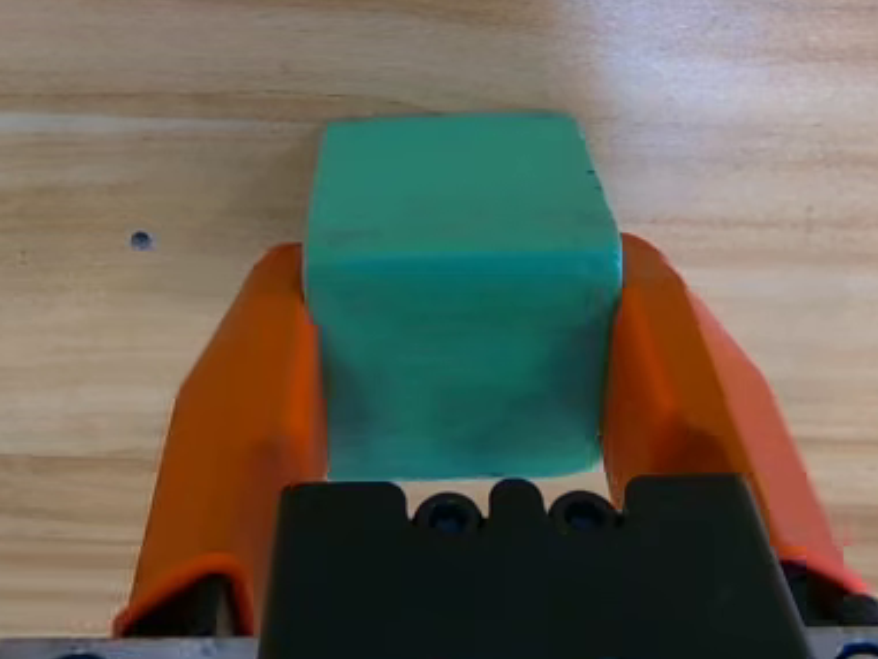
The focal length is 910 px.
For the teal-green cube near (464, 243), the width is 1.5 inches.
The camera's distance to the teal-green cube near (464, 243) comes out to 4.5 inches.
